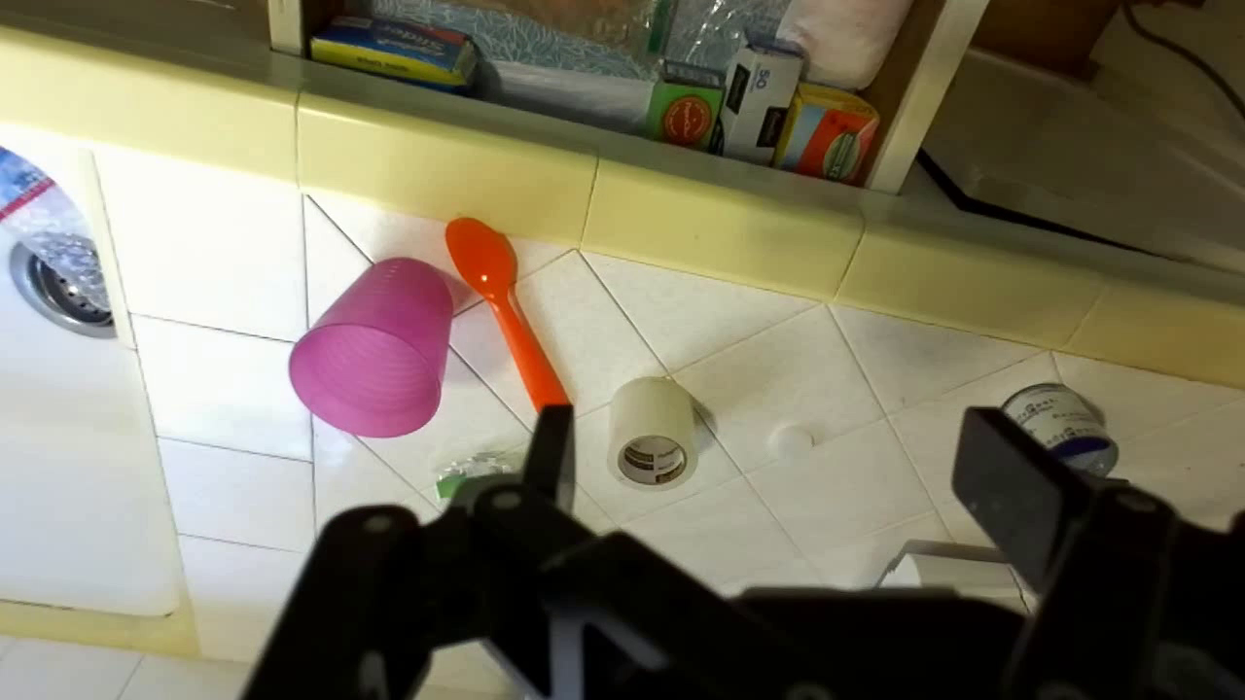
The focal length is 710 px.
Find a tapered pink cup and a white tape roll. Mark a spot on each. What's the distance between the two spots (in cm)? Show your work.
Tapered pink cup: at (370, 353), depth: about 36.8 cm
White tape roll: at (650, 458), depth: about 47.2 cm
Offset in the image plane: about 16.3 cm
Depth offset = 47.2 - 36.8 = 10.4 cm
Total distance = sqrt(offset in the image plane^2 + depth offset^2) = sqrt(16.3^2 + 10.4^2) = 19.3 cm
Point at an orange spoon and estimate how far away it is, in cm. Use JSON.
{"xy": [481, 254], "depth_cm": 39.9}
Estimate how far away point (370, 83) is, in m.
0.422
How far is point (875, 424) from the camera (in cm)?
49.2
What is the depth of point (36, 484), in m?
0.764
